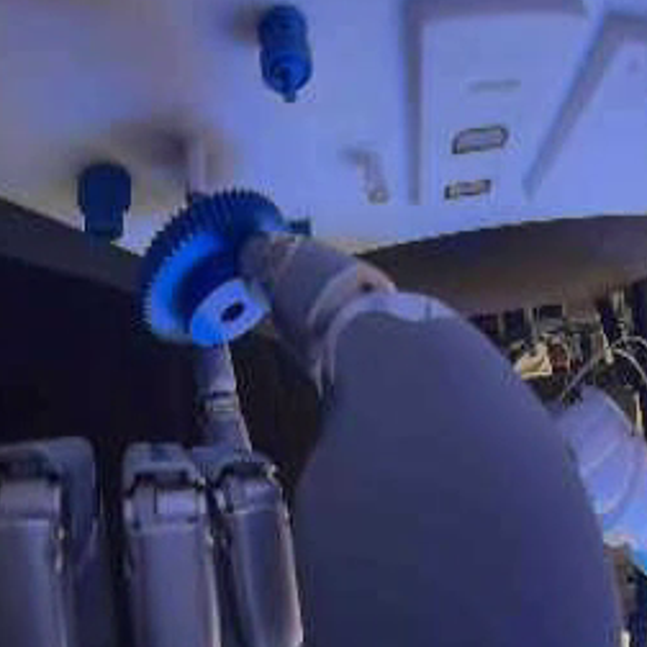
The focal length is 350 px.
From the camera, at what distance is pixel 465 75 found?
0.332ft

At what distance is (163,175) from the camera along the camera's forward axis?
0.14 m

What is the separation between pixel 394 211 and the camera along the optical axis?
0.21m

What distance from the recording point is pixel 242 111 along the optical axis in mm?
116

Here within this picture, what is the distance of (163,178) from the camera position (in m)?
0.14

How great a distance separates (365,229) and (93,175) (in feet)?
0.53

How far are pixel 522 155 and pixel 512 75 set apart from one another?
0.182 ft

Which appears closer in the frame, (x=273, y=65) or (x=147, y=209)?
(x=273, y=65)

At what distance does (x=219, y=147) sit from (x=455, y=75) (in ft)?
0.29

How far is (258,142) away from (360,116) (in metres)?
0.04

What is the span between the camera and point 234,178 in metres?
0.15

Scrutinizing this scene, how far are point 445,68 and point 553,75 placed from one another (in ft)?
0.14

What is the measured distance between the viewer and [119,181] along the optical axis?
12.1cm

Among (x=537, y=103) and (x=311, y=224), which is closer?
(x=537, y=103)

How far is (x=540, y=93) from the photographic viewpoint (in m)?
0.11

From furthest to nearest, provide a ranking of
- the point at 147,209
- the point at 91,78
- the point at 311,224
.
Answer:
the point at 311,224, the point at 147,209, the point at 91,78

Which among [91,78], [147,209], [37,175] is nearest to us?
[91,78]

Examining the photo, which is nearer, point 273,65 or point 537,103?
point 273,65

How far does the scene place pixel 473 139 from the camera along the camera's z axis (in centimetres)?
13.3

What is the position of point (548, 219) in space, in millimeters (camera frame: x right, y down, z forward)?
(162, -67, 221)

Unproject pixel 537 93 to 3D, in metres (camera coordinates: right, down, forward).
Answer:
(0.078, -0.072, 0.107)

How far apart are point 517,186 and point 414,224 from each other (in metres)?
0.07

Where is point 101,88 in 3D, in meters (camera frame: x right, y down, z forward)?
(-0.066, -0.062, 0.087)
